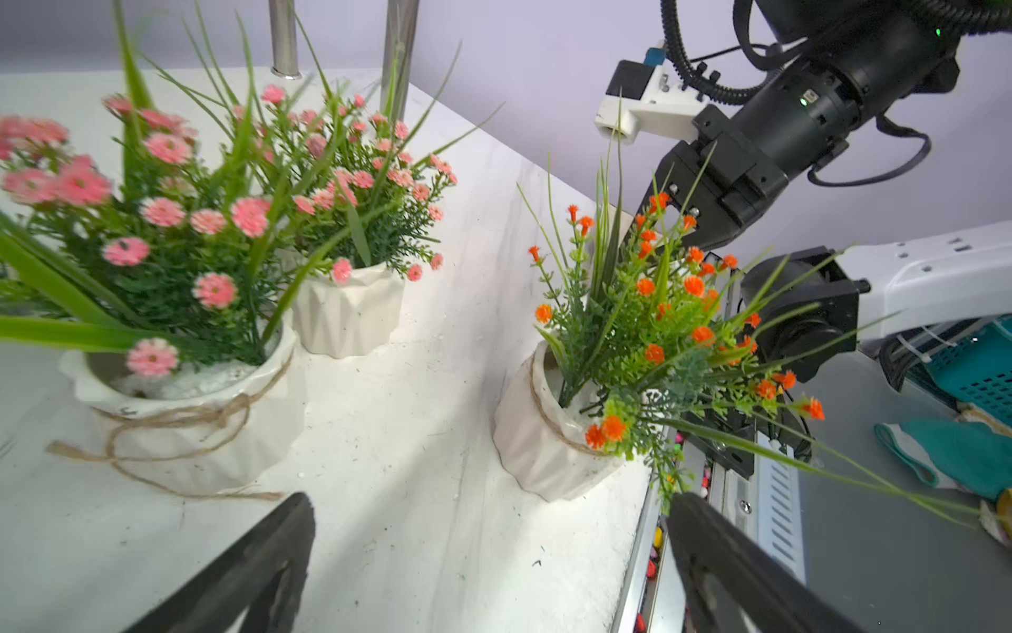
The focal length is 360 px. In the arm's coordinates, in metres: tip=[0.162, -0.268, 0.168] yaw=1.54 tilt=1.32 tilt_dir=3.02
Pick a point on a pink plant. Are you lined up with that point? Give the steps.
Pink plant: pixel (124, 251)
Spot straight below the gripper: (413, 622)
Error right in the image ≈ -0.122 m
Error up in the image ≈ 0.057 m
Image right, in the arm's axes = (cos(yaw), sin(yaw)) = (cos(1.54), sin(1.54)) = (0.031, 1.000)
Image up, in the arm's axes = (-sin(yaw), cos(yaw)) = (-1.000, 0.031)
Move = error right × image right + error up × image up = -0.122 × (0.031, 1.000) + 0.057 × (-1.000, 0.031) = (-0.061, -0.120) m
Goal = tip + move = (0.162, -0.268) + (-0.061, -0.120) = (0.101, -0.388) m
Length of the move = √((-0.061)² + (-0.120)²) = 0.135 m
Lined up (within 0.02 m)? 0.135 ≥ 0.02, so no
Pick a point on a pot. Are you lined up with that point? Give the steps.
Pot: pixel (556, 467)
Spot straight below the gripper: (413, 622)
Error right in the image ≈ 0.072 m
Error up in the image ≈ 0.068 m
Image right, in the arm's axes = (cos(yaw), sin(yaw)) = (cos(1.54), sin(1.54)) = (0.031, 1.000)
Image up, in the arm's axes = (-sin(yaw), cos(yaw)) = (-1.000, 0.031)
Move = error right × image right + error up × image up = 0.072 × (0.031, 1.000) + 0.068 × (-1.000, 0.031) = (-0.066, 0.074) m
Goal = tip + move = (0.162, -0.268) + (-0.066, 0.074) = (0.096, -0.194) m
Length of the move = √((-0.066)² + 0.074²) = 0.099 m
Lined up (within 0.02 m)? 0.099 ≥ 0.02, so no
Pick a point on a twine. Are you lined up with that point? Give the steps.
Twine: pixel (191, 416)
Spot straight below the gripper: (413, 622)
Error right in the image ≈ -0.116 m
Error up in the image ≈ 0.049 m
Image right, in the arm's axes = (cos(yaw), sin(yaw)) = (cos(1.54), sin(1.54)) = (0.031, 1.000)
Image up, in the arm's axes = (-sin(yaw), cos(yaw)) = (-1.000, 0.031)
Move = error right × image right + error up × image up = -0.116 × (0.031, 1.000) + 0.049 × (-1.000, 0.031) = (-0.053, -0.114) m
Goal = tip + move = (0.162, -0.268) + (-0.053, -0.114) = (0.109, -0.382) m
Length of the move = √((-0.053)² + (-0.114)²) = 0.126 m
Lined up (within 0.02 m)? 0.126 ≥ 0.02, so no
